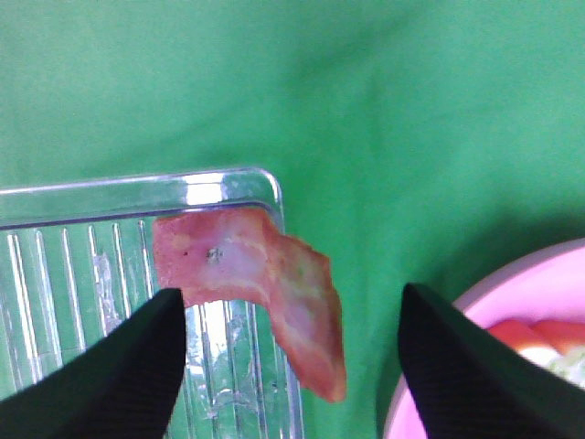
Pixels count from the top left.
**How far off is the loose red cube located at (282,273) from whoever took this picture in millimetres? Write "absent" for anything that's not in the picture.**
absent

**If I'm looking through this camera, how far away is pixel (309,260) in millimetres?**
124 millimetres

